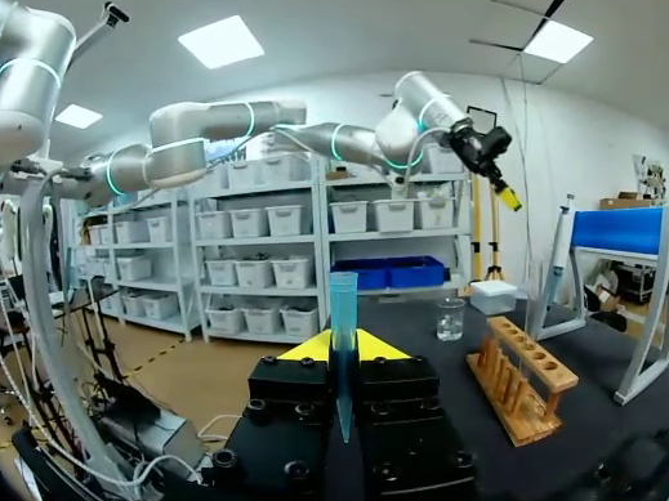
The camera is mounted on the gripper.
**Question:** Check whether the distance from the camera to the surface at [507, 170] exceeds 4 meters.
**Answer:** no

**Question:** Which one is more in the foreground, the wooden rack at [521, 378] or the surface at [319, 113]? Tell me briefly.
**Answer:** Looks like the wooden rack at [521, 378].

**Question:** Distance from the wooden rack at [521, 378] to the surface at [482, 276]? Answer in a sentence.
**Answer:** It comes to 2.40 meters.

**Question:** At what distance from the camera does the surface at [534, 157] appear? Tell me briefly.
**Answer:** Roughly 2.20 meters from the viewpoint.

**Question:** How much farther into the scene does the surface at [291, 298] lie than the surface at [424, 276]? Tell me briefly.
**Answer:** Estimated 0.59 meters.

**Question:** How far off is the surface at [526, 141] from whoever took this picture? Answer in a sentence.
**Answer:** It's about 2.19 meters away.

